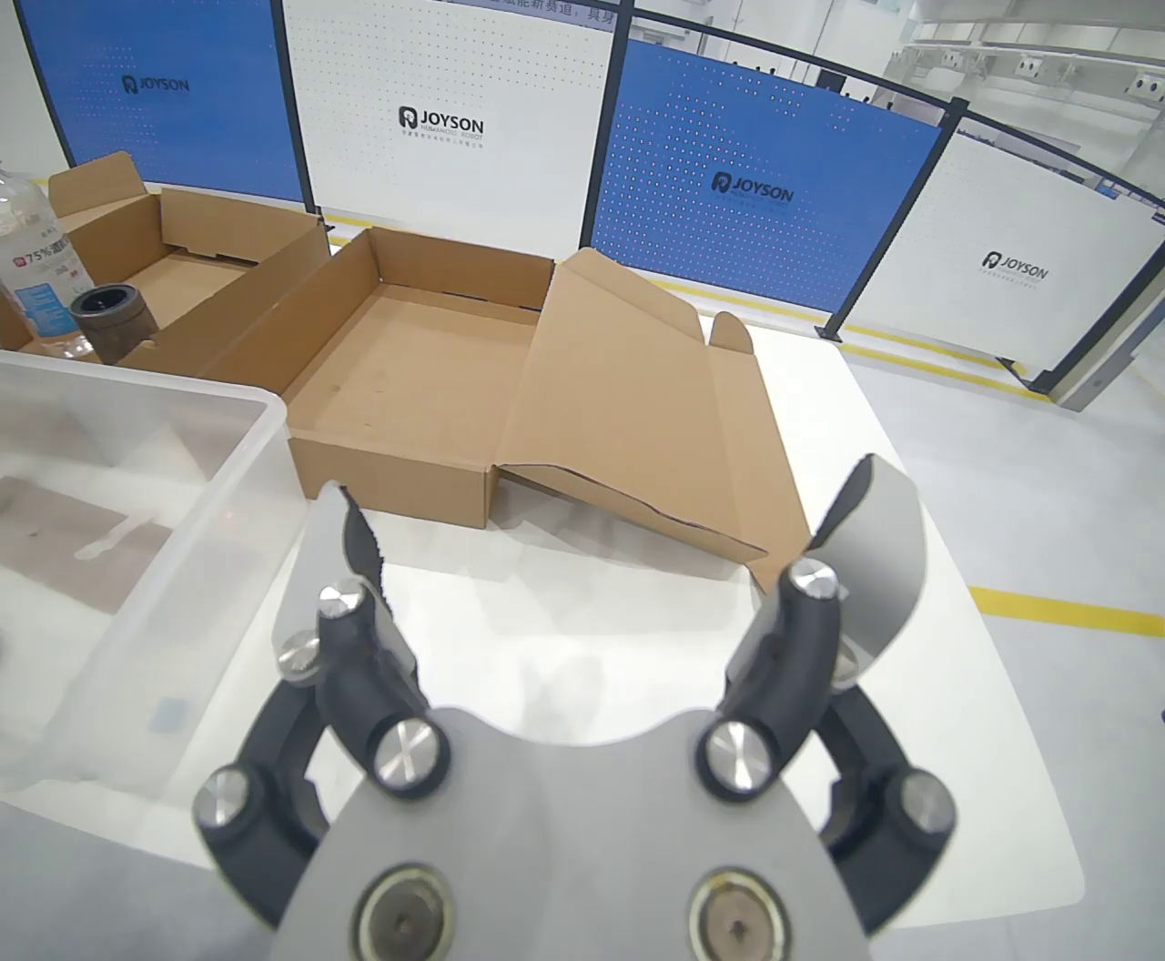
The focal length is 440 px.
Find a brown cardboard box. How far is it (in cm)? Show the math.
Position in the image: (426, 365)
Opposite edges: (245, 331), (779, 439)
Apparent size = sqrt((779 - 245)^2 + (439 - 331)^2) = 545 px
True size: about 48.1 cm
Distance = focal length * true size / apparent size = 440 * 48.1 / 545 = 38.8 cm
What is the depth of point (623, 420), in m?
0.356
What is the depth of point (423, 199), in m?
2.224
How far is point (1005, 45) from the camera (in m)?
1.938
